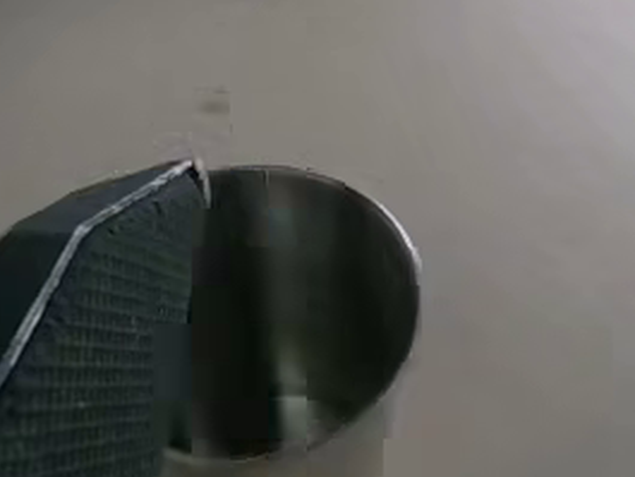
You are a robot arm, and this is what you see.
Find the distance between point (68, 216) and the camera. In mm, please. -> 81
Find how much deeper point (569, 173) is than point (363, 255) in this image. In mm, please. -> 88
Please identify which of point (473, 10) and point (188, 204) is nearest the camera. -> point (188, 204)
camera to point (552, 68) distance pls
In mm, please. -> 318
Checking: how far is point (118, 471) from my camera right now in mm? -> 80
